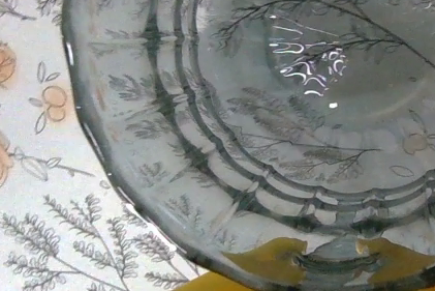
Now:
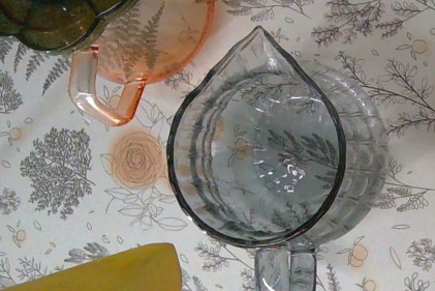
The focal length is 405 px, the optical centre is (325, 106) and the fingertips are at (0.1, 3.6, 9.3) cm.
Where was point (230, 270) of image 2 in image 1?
[71, 288]
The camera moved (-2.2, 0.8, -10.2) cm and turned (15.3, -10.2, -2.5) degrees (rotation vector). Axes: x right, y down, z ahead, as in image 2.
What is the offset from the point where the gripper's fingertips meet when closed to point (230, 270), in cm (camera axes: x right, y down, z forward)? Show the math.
Match in image 1: (71, 288)
Lens distortion: small
Without the rotation = (71, 288) rotated by (-15.3, 10.2, 2.5) degrees = (121, 400)
Parallax in y = 400 − 270 = 130 px
Pixels from centre = 400 − 106 = 294 px
Depth = (focal length × move down − pixels from centre × move ahead) ÷ parallax = (405 × 0.8 − 294 × (-10.2)) ÷ 130 = (324 − (-2998.8)) ÷ 130 = 3322.8 ÷ 130 = 25.6 cm
Right of the camera = (x − centre x) × depth ÷ focal length = (230 − 325) × 25.6 ÷ 405 = -6.0 cm
Down from the camera = (y − centre y) × depth ÷ focal length = (270 − 106) × 25.6 ÷ 405 = 10.4 cm
From the fingertips = (right, down, depth) − fingertips = (-6.0, 10.4, 25.6) − (0.1, 3.6, 9.3) = (-6.1, 6.8, 16.3) cm
If I closed now, would that point be between the fingertips? no
